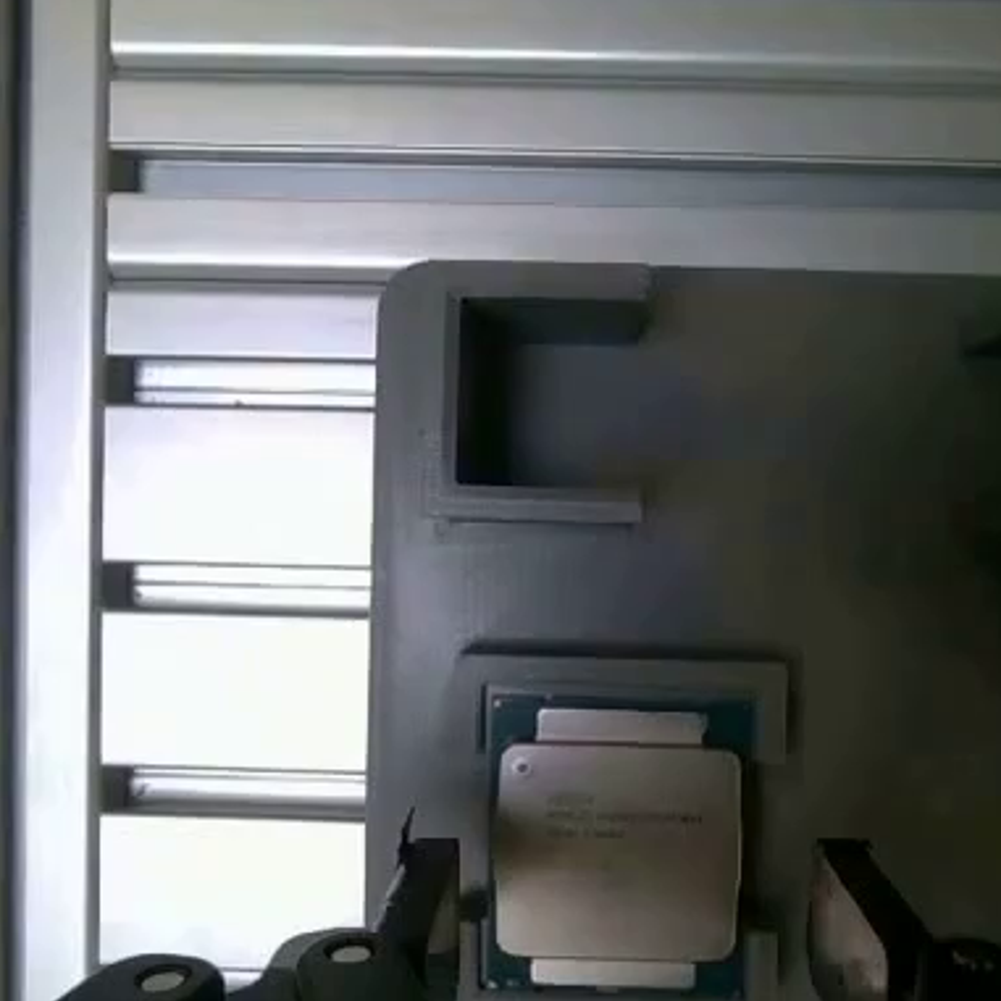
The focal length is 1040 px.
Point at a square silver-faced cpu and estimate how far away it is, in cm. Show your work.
Location: (616, 847)
Opposite edges: (495, 852), (739, 852)
Apparent size = 739 - 495 = 244 px
Real size ~ 4.2 cm
Distance from the camera = focal length * real size / apparent size = 1040 * 4.2 / 244 = 17.9 cm
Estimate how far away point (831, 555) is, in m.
0.192
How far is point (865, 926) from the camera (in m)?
0.123
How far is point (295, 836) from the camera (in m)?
0.201
